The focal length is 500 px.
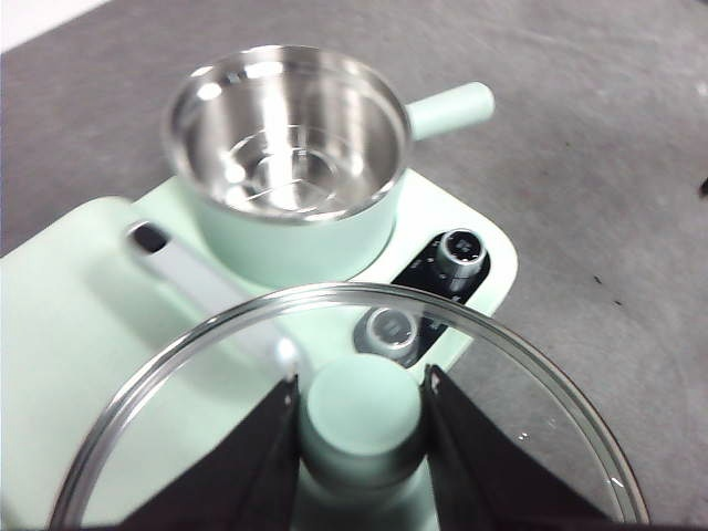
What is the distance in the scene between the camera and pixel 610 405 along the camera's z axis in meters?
0.386

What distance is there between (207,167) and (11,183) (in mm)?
248

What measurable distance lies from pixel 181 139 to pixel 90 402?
0.530 ft

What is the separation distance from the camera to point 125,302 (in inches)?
12.11

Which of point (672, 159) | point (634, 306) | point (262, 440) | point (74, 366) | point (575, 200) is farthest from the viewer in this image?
point (672, 159)

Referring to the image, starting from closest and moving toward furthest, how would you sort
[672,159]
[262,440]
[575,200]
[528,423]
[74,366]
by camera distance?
1. [262,440]
2. [74,366]
3. [528,423]
4. [575,200]
5. [672,159]

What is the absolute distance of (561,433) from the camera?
1.121ft

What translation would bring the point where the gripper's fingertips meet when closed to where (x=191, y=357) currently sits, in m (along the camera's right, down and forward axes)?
(-0.057, 0.001, 0.043)

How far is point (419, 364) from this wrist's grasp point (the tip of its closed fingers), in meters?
0.214

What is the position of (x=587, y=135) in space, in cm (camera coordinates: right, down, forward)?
(24.1, -14.0, 54.0)

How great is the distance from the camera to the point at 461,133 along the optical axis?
0.531 m

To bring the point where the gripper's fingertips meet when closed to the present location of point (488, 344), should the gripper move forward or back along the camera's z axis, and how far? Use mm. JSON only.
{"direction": "forward", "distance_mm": 50}

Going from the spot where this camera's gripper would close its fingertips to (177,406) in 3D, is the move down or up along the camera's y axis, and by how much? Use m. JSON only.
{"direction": "down", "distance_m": 0.049}

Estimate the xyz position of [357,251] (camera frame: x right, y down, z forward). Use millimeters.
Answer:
(-3, -10, 338)

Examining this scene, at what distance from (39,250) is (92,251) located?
33 mm

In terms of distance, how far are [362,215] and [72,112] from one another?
0.376 m

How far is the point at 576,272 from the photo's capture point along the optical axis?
447mm

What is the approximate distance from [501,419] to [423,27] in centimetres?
48.2

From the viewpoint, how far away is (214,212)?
0.975 feet

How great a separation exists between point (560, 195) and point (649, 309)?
133 mm

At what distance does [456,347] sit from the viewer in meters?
0.342

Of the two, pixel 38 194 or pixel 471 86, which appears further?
pixel 38 194

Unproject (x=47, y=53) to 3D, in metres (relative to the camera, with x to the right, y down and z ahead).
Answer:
(-0.344, -0.232, 0.549)

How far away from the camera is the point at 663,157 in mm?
530

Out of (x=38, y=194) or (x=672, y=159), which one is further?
(x=672, y=159)

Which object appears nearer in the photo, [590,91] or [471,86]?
[471,86]

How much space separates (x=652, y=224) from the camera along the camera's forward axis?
18.98 inches
